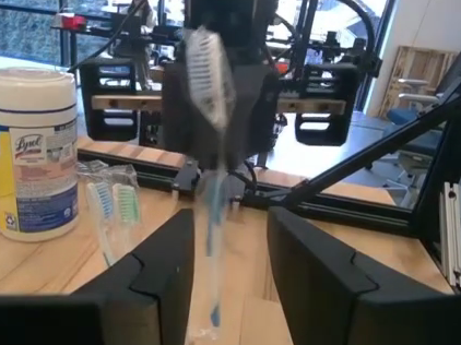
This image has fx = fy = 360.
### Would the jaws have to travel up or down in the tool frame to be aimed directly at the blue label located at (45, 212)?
In the gripper's frame, the vertical direction toward the blue label located at (45, 212) is down.

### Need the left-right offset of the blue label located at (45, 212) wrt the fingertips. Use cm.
The lateral shift required before the jaws line up with the blue label located at (45, 212) is 21.6 centimetres left.

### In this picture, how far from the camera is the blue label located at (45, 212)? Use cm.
The scene depth at the blue label located at (45, 212) is 46.0 centimetres.

